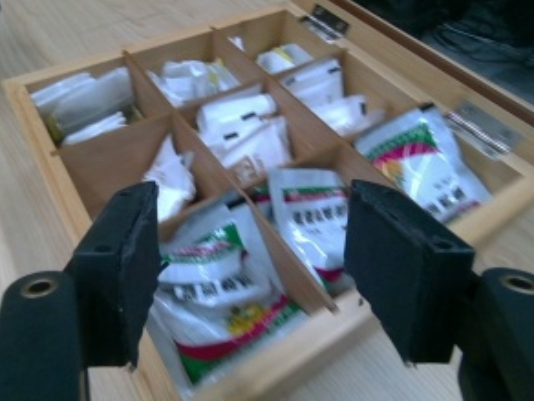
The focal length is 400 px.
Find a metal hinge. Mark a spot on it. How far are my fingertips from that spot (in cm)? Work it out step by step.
Where the fingertips would meet: at (250, 204), depth ~ 11.2 cm
Metal hinge: at (494, 140), depth ~ 22.7 cm
Forward = object depth - fingertip depth = 22.7 - 11.2 = 11.5 cm
Right of the fingertips ~ 15.0 cm
Down from the fingertips ~ -3.0 cm
Distance = sqrt(forward**2 + right**2 + down**2) = sqrt(11.5**2 + 15.0**2 + (-3.0)**2) = 19.1 cm
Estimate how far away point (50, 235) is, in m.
0.264
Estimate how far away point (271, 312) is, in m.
0.179
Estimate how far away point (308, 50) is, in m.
0.313
